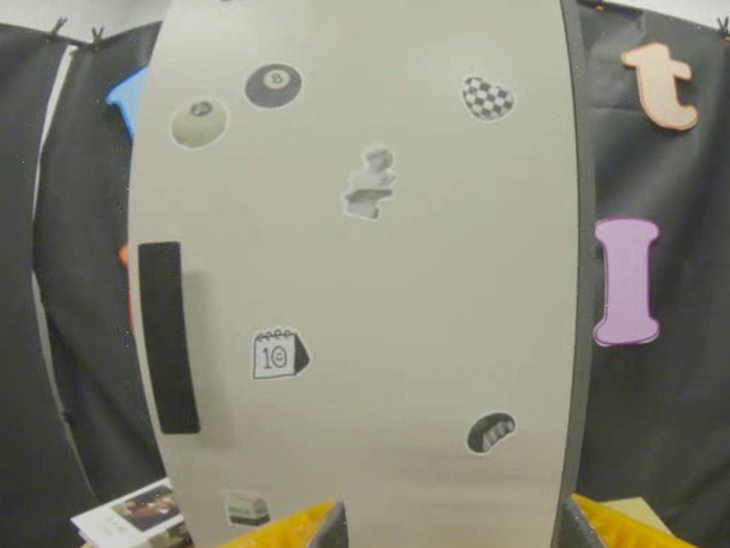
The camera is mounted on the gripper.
I want to know how far pixel [122, 134] is from the camera. Report lengths in inches. Digits only. 38.7
From the camera's point of view, is pixel [77, 181] or pixel [543, 380] farther away? pixel [77, 181]
Where along the depth axis is pixel [668, 165], counting from the camera, in inches? Digits only. 33.6
How far is it from pixel [632, 200] over to pixel [122, 134], in inches? Digits only. 48.9
